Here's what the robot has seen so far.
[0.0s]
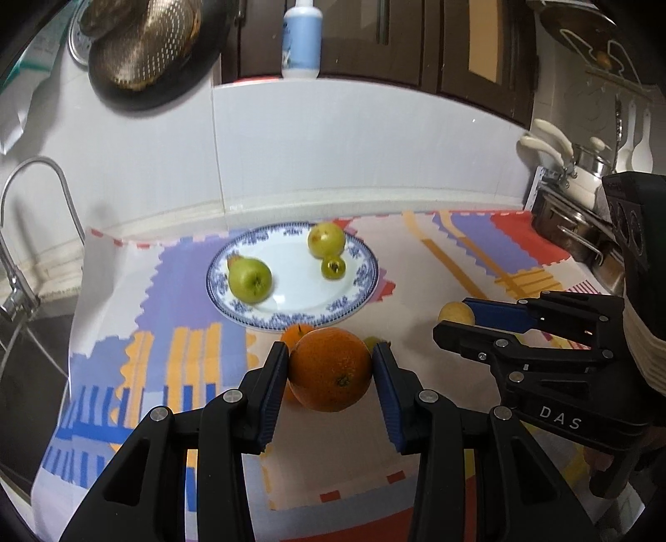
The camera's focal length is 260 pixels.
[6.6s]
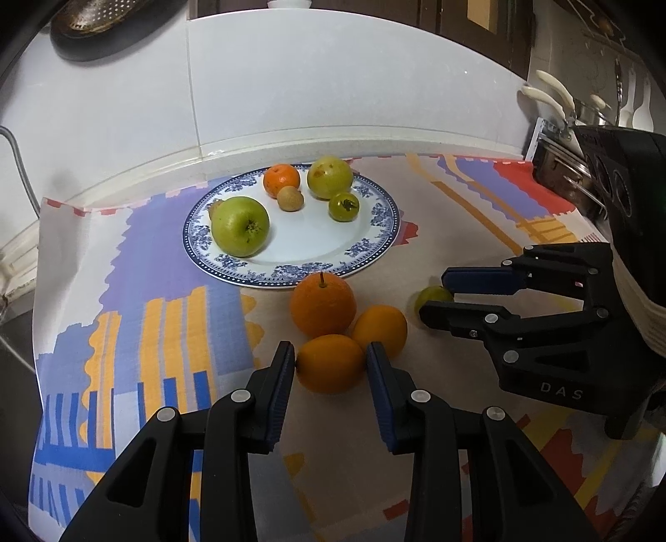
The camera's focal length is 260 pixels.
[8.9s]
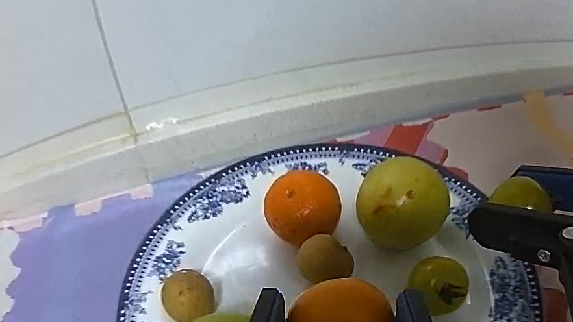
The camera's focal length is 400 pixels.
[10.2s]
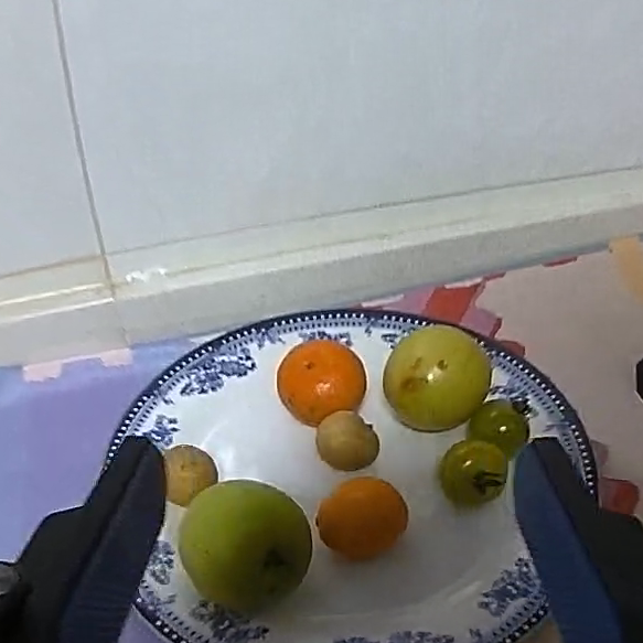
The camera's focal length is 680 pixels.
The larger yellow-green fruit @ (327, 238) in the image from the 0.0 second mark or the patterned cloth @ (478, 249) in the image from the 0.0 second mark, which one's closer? larger yellow-green fruit
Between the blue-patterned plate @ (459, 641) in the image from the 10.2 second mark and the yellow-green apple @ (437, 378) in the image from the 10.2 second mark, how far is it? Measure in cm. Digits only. 11.5
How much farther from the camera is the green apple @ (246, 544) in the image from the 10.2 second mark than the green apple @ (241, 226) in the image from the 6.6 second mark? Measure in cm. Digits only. 3.6
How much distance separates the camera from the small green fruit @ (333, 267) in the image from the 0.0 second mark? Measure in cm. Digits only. 30.2
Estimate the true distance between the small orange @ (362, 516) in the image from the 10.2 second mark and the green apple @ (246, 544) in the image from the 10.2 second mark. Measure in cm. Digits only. 4.9
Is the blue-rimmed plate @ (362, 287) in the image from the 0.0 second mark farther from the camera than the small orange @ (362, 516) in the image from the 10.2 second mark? yes
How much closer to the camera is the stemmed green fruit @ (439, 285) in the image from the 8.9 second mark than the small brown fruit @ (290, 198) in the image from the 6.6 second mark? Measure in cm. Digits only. 7.1
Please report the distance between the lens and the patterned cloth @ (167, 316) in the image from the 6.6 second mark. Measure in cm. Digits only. 16.6
